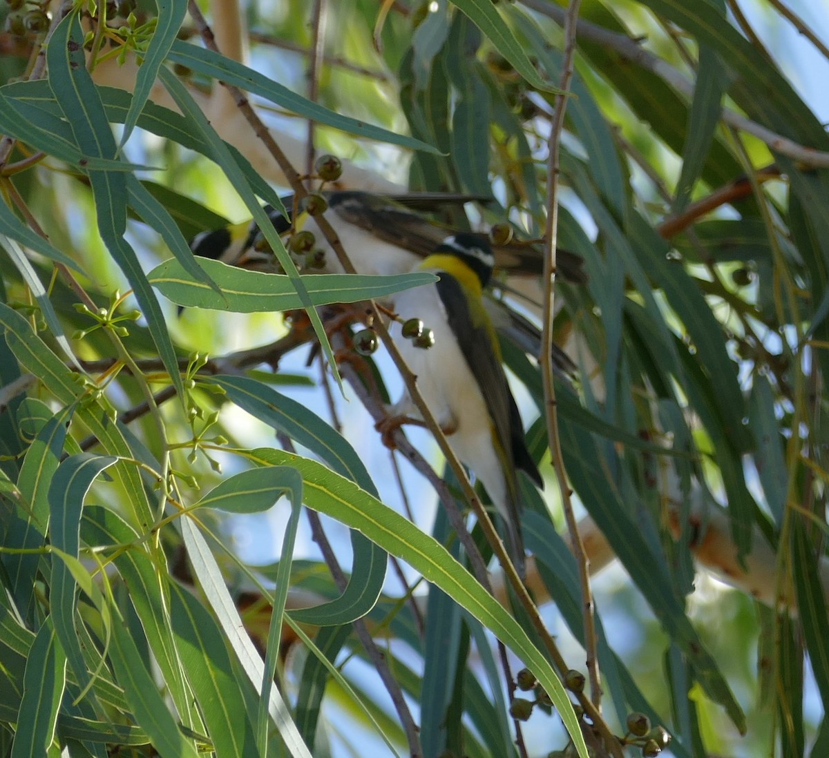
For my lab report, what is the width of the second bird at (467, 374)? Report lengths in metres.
0.038 metres
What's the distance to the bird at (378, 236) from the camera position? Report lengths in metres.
0.585 metres
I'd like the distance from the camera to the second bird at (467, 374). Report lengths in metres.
0.548 metres
